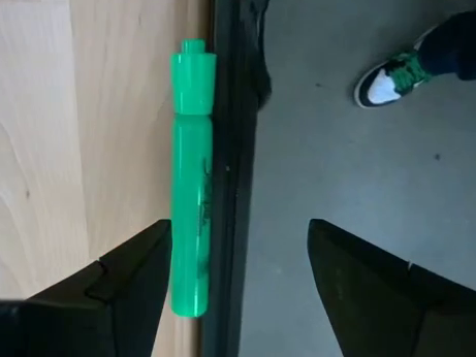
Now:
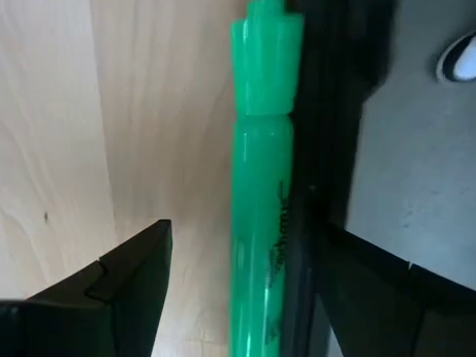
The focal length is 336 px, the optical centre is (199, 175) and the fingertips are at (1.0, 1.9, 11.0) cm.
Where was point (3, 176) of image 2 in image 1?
out of view
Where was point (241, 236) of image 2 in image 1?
[178, 201]
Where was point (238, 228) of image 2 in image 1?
[176, 196]
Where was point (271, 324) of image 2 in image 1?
[201, 264]
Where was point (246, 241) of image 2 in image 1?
[182, 205]
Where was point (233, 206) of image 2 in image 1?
[173, 180]
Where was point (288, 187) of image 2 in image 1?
[210, 165]
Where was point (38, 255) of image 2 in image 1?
[17, 225]
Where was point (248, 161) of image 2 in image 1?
[183, 147]
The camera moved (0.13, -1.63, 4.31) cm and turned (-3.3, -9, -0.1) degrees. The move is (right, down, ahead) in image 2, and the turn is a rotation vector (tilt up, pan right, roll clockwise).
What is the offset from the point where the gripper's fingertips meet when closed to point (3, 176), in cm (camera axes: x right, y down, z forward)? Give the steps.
Same point in image 1: out of view, so can't triangulate
Depth ≈ 11.9 cm
Right of the camera = (x - centre x) * depth / focal length = (3 - 199) * 11.9 / 336 = -6.9 cm
Down from the camera = (y - centre y) * depth / focal length = (176 - 175) * 11.9 / 336 = 0.0 cm
From the fingertips = (right, down, depth) - fingertips = (-6.9, 0.0, 11.9) - (1.0, 1.9, 11.0) = (-7.9, -1.9, 0.9) cm
Is that point where the fingertips would close? no
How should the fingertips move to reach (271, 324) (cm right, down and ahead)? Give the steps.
Same point in image 1: (201, 264)
Lens distortion: small
Without the rotation = (201, 264) rotated by (3.3, 9, 0.1) degrees = (254, 245)
Parallax in y = 245 - 324 = -79 px
Pixels from centre = 245 - 175 = 70 px
Depth = (focal length * move down - pixels from centre * move ahead) / parallax = (336 * (-1.63) - 70 * 4.31) / (-79) = (-547.68 - 301.7) / (-79) = -849.38 / (-79) = 10.8 cm
Right of the camera = (x - centre x) * depth / focal length = (271 - 199) * 10.8 / 336 = 2.3 cm
Down from the camera = (y - centre y) * depth / focal length = (324 - 175) * 10.8 / 336 = 4.8 cm
From the fingertips = (right, down, depth) - fingertips = (2.3, 4.8, 10.8) - (1.0, 1.9, 11.0) = (1.3, 2.9, -0.2) cm
Is that point where the fingertips would close? no
